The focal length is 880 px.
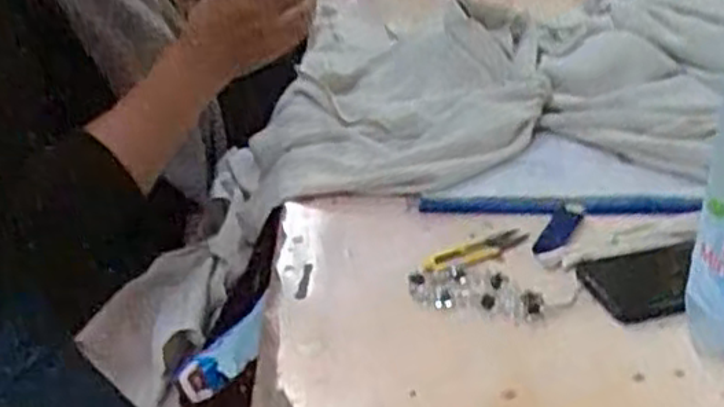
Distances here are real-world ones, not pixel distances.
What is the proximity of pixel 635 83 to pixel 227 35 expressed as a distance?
1.298ft

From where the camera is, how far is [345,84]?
996mm

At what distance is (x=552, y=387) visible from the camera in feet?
1.805

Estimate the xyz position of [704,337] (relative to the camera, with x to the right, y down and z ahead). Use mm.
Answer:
(228, 89, 565)

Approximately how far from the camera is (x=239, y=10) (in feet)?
2.392

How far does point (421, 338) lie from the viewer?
60.7 centimetres

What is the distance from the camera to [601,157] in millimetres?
810

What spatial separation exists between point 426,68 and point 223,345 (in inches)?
14.27

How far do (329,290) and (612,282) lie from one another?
0.694ft

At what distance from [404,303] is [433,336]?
0.044 m

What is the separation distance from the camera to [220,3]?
27.93 inches

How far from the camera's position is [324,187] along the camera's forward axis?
31.47 inches

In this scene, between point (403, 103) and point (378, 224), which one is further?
point (403, 103)

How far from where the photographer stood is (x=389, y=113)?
898mm

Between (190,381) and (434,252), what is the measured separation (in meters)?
0.213

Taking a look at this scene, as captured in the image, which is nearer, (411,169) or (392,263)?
(392,263)

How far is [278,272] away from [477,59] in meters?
0.316

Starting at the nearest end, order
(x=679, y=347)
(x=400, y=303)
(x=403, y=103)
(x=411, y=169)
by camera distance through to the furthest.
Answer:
(x=679, y=347)
(x=400, y=303)
(x=411, y=169)
(x=403, y=103)

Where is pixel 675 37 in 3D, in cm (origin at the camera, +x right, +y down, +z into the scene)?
(31.7, -16.9, 87.4)

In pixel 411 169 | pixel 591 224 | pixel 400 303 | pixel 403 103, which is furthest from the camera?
pixel 403 103

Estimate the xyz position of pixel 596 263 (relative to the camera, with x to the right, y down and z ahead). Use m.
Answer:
(0.180, 0.046, 0.661)

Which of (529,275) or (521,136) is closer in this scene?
(529,275)

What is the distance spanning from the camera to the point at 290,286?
676mm
